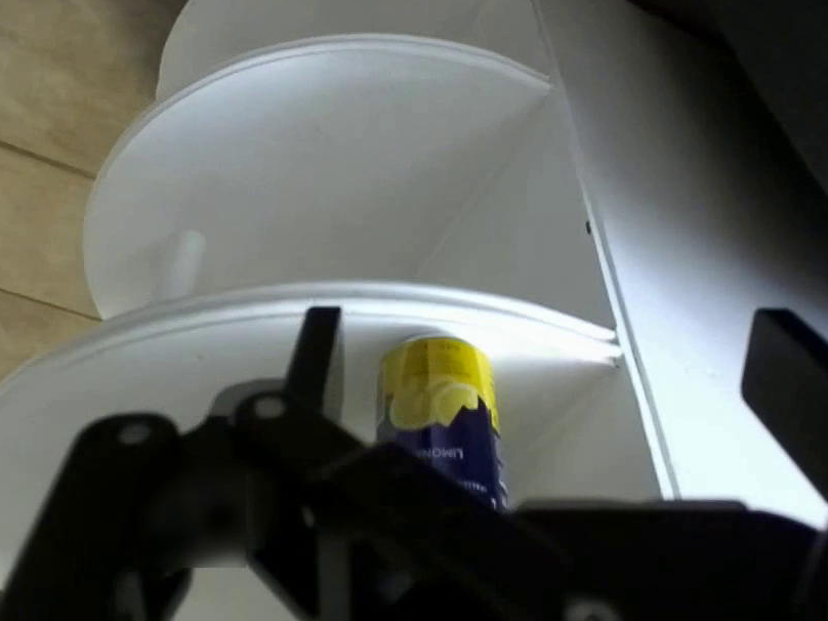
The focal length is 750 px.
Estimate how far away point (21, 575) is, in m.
0.08
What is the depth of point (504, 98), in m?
0.54
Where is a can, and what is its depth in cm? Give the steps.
Location: (439, 419)
Opposite edges: (378, 433), (497, 419)
Apparent size = sqrt((497 - 378)**2 + (433 - 419)**2) = 120 px
Actual size ~ 5.4 cm
Distance from the camera = focal length * actual size / apparent size = 750 * 5.4 / 120 = 33.8 cm
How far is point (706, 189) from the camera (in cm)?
54.8
